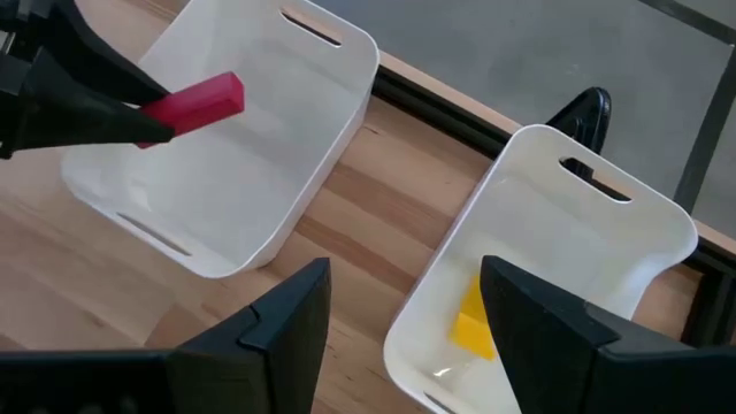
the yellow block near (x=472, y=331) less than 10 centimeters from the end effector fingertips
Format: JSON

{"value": false}

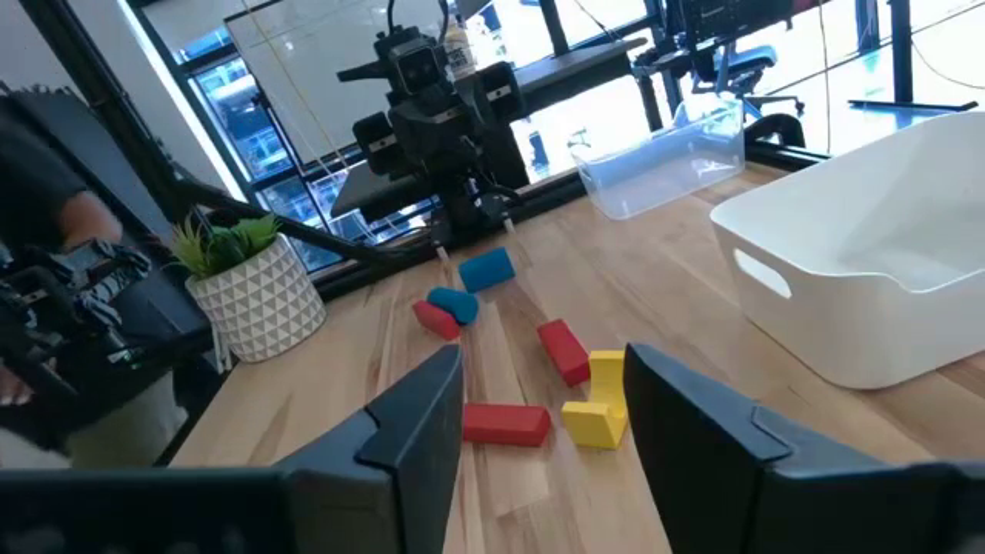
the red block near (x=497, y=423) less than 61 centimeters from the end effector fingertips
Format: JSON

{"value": true}

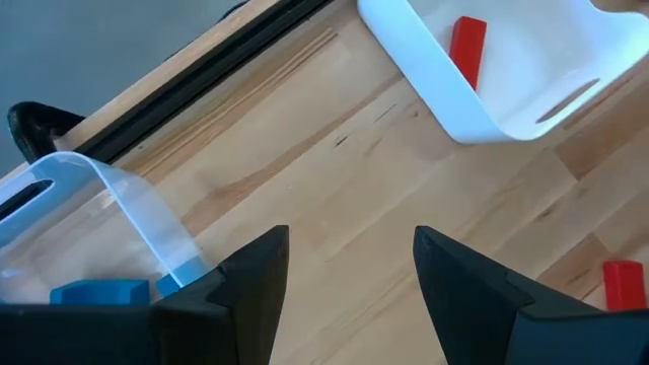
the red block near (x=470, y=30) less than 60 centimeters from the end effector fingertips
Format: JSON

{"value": true}

